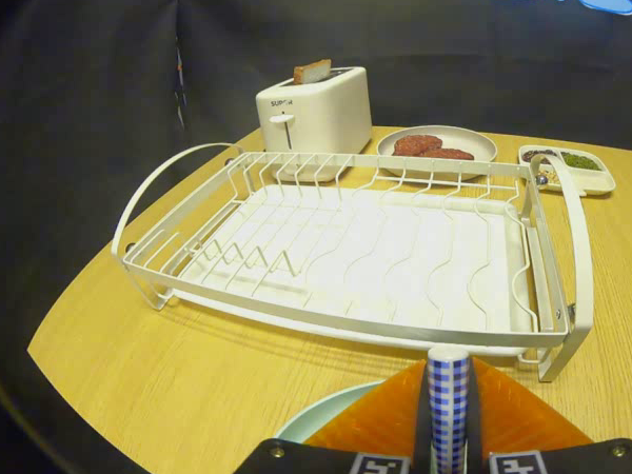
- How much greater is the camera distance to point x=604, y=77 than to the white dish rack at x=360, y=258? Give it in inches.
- around 5.4 inches
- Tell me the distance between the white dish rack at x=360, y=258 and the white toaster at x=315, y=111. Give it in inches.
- around 9.4 inches
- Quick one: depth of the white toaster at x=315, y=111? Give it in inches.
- around 17.4 inches
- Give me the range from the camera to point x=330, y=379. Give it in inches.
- around 9.7 inches
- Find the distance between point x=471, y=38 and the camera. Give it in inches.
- around 23.0 inches
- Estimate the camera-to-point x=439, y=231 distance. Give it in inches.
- around 14.4 inches
